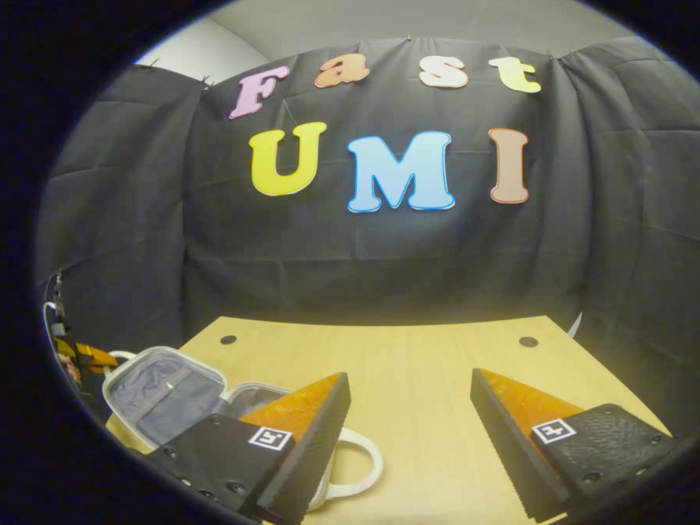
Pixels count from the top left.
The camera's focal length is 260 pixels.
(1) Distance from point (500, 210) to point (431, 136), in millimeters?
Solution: The straight-line distance between point (431, 136) and point (500, 210) is 360 mm.
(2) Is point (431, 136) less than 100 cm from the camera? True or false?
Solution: True
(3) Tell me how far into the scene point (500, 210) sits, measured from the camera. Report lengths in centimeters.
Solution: Point (500, 210) appears at a camera distance of 67.3 cm.
